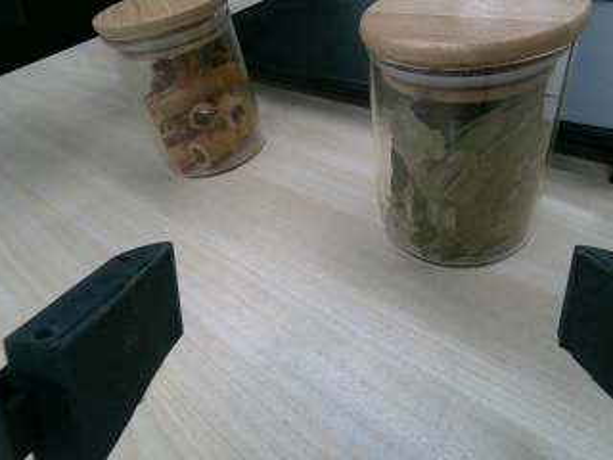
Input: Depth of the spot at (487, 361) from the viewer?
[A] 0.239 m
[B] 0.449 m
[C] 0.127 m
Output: [C] 0.127 m
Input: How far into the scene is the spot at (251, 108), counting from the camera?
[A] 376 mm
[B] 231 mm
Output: [B] 231 mm
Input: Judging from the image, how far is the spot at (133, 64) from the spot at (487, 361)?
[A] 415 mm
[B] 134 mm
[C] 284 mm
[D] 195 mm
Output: [D] 195 mm
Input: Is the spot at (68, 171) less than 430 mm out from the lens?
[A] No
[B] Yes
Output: [B] Yes
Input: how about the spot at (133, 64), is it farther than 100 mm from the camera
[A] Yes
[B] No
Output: [A] Yes
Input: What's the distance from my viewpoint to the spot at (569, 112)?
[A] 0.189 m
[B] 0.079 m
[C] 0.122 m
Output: [A] 0.189 m
